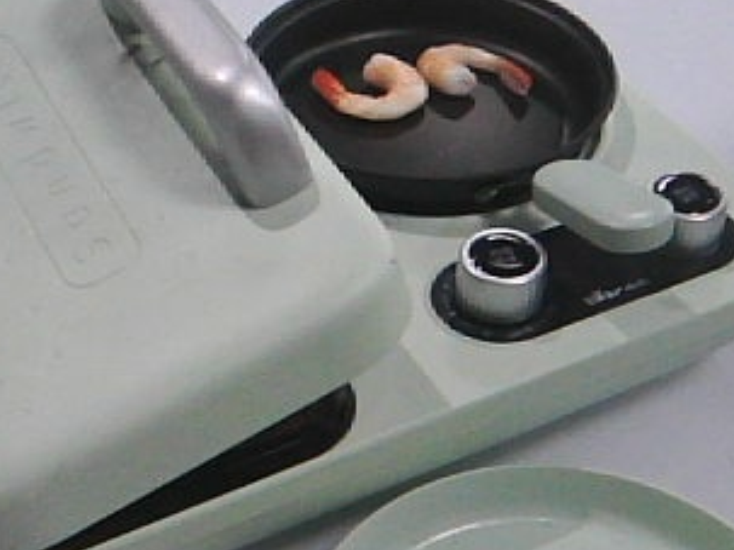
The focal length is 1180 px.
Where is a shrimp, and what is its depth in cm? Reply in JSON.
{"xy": [446, 66], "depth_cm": 54.5}
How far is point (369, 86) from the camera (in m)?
0.554
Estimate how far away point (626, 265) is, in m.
0.456
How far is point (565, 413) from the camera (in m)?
0.451
